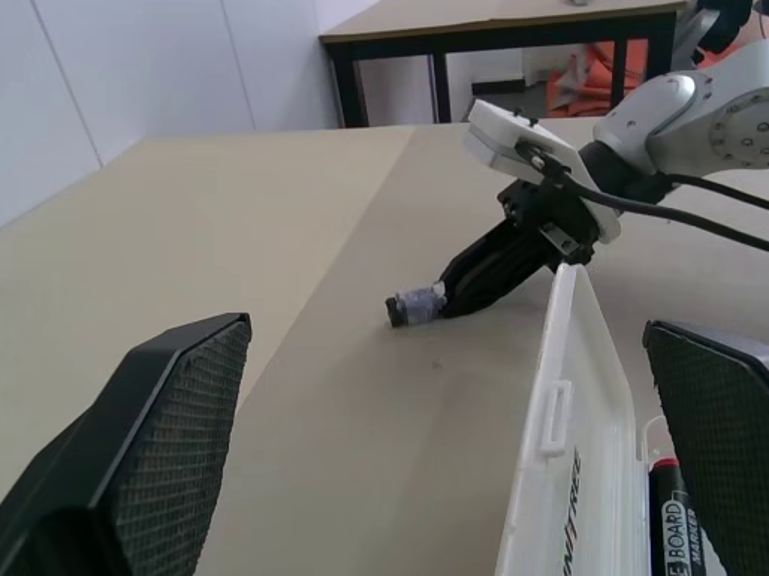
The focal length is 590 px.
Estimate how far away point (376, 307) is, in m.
0.39
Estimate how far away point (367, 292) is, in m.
0.41
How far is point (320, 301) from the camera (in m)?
0.41
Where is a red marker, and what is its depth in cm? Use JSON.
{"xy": [673, 536], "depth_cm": 21.1}
